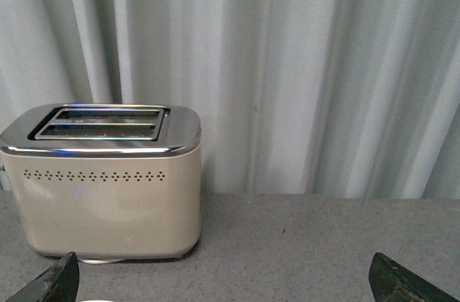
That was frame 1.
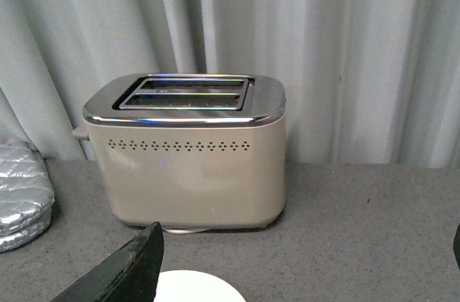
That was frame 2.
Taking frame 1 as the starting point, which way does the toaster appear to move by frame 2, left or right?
Right.
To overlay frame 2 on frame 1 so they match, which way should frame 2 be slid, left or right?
Left.
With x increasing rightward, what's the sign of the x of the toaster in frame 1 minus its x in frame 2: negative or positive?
Negative.
